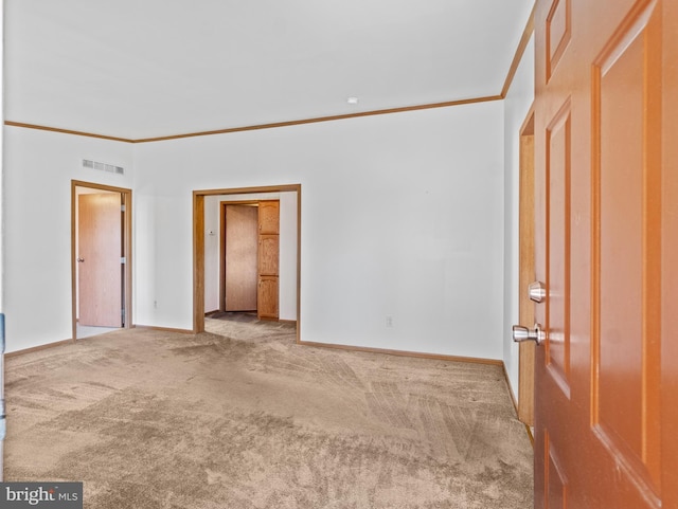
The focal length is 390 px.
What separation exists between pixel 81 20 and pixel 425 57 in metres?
2.41

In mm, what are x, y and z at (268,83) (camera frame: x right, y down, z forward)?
(-638, -1553, 3516)

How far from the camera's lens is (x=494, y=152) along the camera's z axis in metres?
3.89

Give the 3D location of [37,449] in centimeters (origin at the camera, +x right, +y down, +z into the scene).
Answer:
(-179, 116, 230)

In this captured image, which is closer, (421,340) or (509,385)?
(509,385)

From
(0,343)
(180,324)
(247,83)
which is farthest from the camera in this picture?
(180,324)

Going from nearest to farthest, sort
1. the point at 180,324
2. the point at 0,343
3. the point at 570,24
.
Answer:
the point at 0,343
the point at 570,24
the point at 180,324

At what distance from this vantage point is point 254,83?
11.5ft

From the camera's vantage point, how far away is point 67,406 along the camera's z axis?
9.53 ft

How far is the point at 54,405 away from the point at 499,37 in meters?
4.21

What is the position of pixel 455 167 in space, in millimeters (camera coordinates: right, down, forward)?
(1199, -898, 4016)

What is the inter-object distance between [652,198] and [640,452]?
33cm

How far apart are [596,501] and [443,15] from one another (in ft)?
8.74

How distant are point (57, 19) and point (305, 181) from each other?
2.63 metres

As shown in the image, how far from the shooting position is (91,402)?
9.79ft

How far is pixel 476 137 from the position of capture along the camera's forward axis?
3939mm

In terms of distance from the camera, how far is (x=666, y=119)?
452mm

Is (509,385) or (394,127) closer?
(509,385)

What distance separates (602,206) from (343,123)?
13.4 feet

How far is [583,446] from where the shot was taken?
2.31ft

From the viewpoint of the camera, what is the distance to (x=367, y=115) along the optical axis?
432 centimetres

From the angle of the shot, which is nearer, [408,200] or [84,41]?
[84,41]

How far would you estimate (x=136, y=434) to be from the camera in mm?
2479
